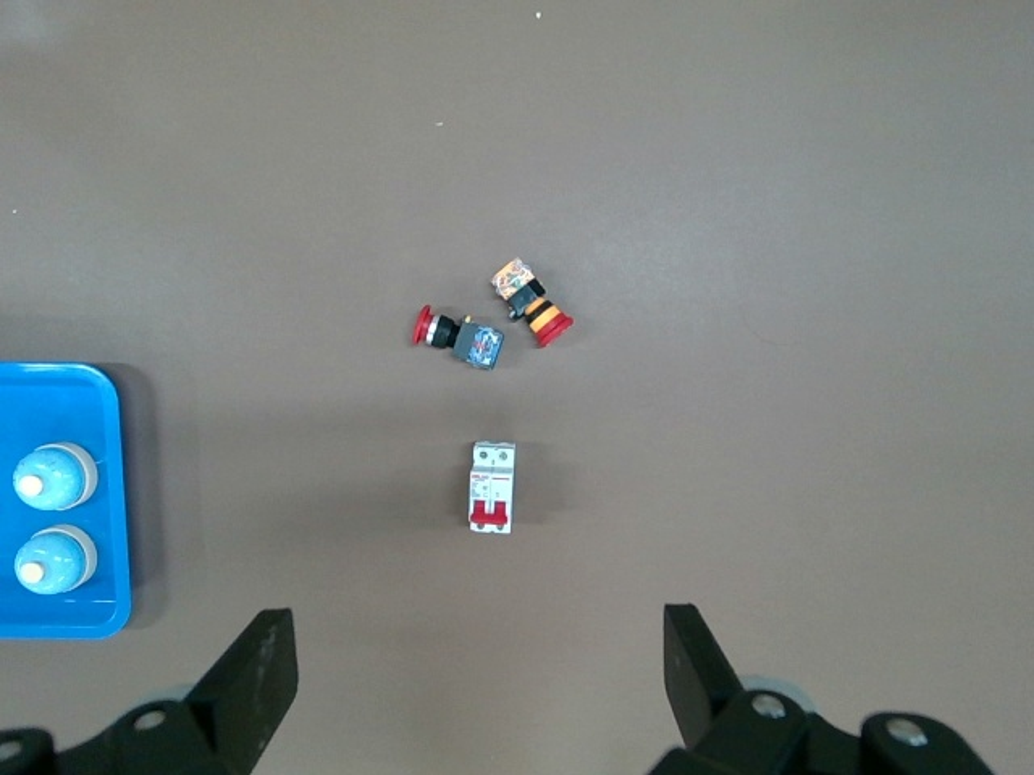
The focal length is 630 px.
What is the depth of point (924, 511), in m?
0.584
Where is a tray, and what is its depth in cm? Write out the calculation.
Position in the image: (52, 402)
Opposite edges: (65, 364), (65, 638)
Apparent span = 638 − 364 = 274 px
Real span ≈ 26.2 cm
Depth = focal length × real span / apparent span = 630 × 26.2 / 274 = 60.2 cm
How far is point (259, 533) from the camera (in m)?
0.604
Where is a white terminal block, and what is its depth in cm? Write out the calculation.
Position in the image: (490, 509)
Opposite edges: (490, 531), (493, 442)
Apparent span = √((493 − 490)² + (531 − 442)²) = 89 px
Real span ≈ 7.6 cm
Depth = focal length × real span / apparent span = 630 × 7.6 / 89 = 53.8 cm
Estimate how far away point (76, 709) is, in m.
0.631
